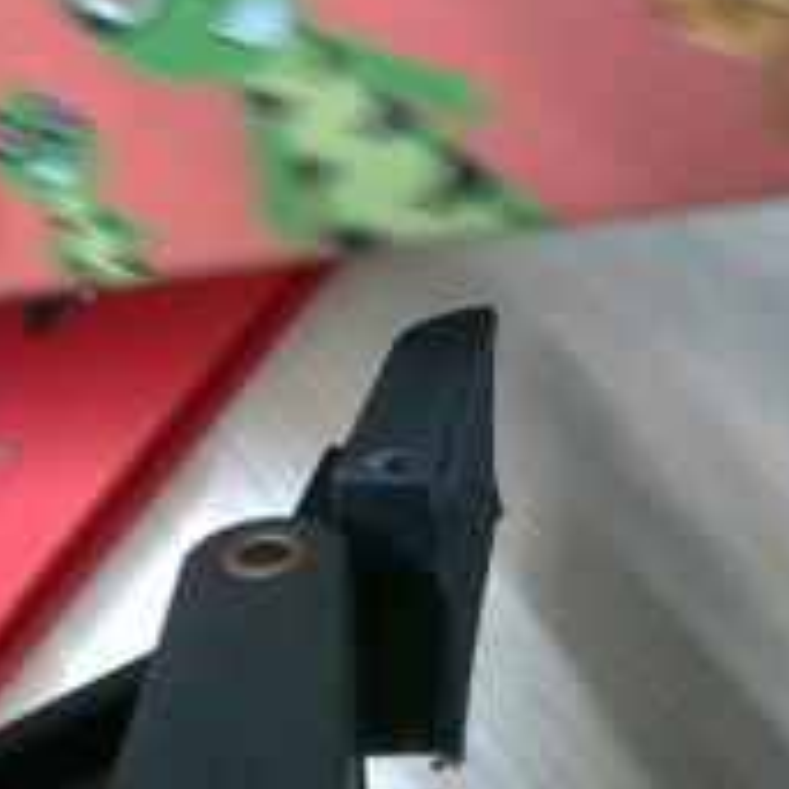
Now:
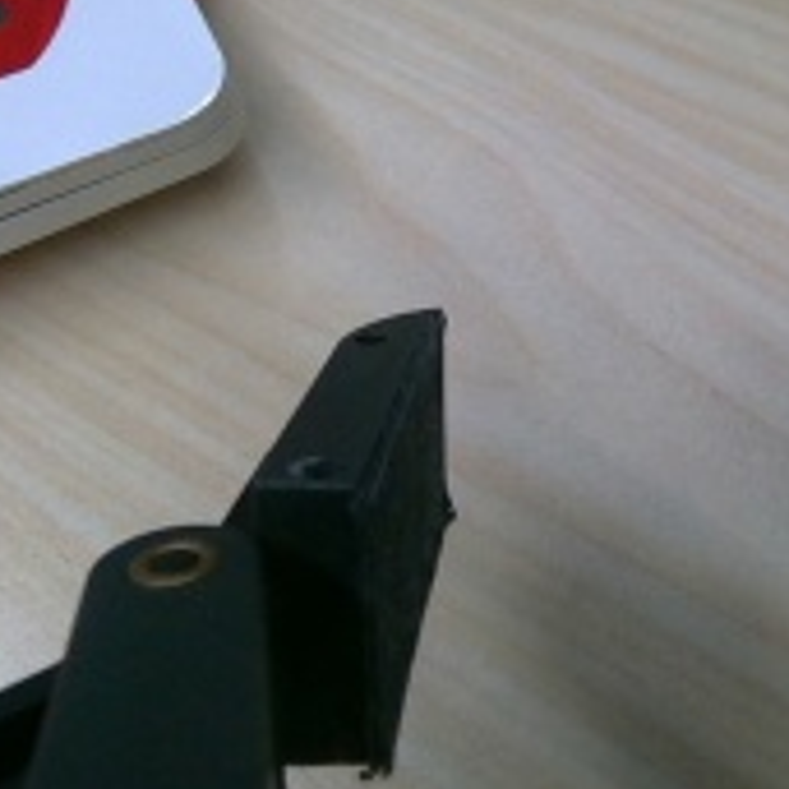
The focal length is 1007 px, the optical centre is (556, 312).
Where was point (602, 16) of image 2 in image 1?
out of view
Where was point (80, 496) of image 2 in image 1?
[623, 279]
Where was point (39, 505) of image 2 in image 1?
[583, 281]
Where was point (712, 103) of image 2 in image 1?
out of view
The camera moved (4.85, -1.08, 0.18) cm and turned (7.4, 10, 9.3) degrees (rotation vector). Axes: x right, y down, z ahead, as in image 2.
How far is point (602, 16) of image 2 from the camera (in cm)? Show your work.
In image 1: out of view, so can't triangulate
Estimated depth ≈ 17.0 cm
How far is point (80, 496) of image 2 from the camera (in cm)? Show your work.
In image 1: (623, 279)
Lens distortion: small
Corrected for the turn = (623, 279) rotated by (-7.4, -10, -9.3) degrees = (452, 413)
Disparity in x = 452 - 80 = 372 px
Pixels from centre = 452 - 556 = -104 px
Depth = (focal length · move right - pixels from centre · move ahead) / disparity = (1007 · 4.85 - (-104) · 0.18) / 372 = (4883.95 - (-18.72)) / 372 = 4902.67 / 372 = 13.2 cm
